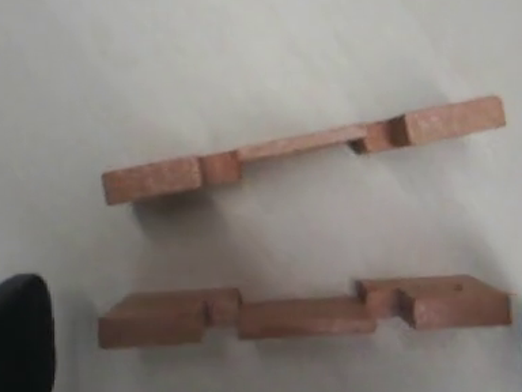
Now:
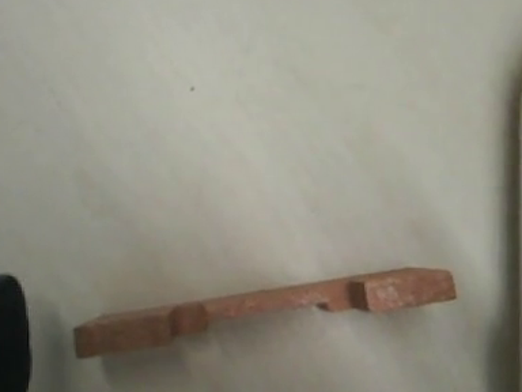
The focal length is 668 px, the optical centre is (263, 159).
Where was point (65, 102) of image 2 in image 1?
out of view
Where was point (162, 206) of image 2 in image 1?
[185, 54]
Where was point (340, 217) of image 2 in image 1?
[376, 56]
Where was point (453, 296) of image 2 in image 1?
[503, 122]
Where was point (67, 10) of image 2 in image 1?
out of view
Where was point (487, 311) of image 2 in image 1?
out of view
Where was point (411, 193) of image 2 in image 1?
[453, 27]
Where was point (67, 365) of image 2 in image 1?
on the gripper
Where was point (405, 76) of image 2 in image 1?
out of view
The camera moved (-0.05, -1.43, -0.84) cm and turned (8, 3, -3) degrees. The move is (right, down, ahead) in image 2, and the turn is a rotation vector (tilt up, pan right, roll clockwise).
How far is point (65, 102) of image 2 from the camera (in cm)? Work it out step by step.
Match in image 1: out of view, so can't triangulate
Estimated depth ≈ 15.6 cm
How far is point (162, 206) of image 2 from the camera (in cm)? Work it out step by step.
Match in image 1: (185, 54)
Lens distortion: small
Corrected for the turn = (185, 54) rotated by (-8, -3, 3) degrees = (154, 143)
Parallax in y = 143 - 206 = -63 px
Pixels from centre = 143 - 159 = -16 px
Depth = (focal length × move down - pixels from centre × move ahead) / parallax = (668 × (-1.43) - (-16) × (-0.84)) / (-63) = (-955.24 - 13.44) / (-63) = -968.68 / (-63) = 15.4 cm
